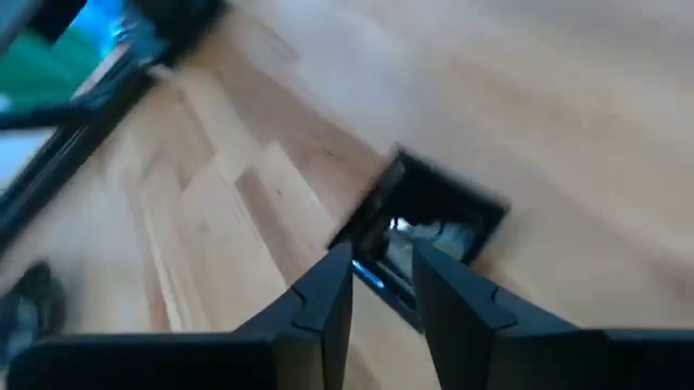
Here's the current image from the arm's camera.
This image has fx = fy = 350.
- What is the true 3D distance from the spot at (116, 294) to the spot at (290, 215)?
- ~17.4 centimetres
- how about the spot at (290, 215), is it farther than 50 centimetres from the camera
Return a boolean.
- false
- The spot at (321, 286) to the spot at (101, 217), how far?
- ~35.2 centimetres
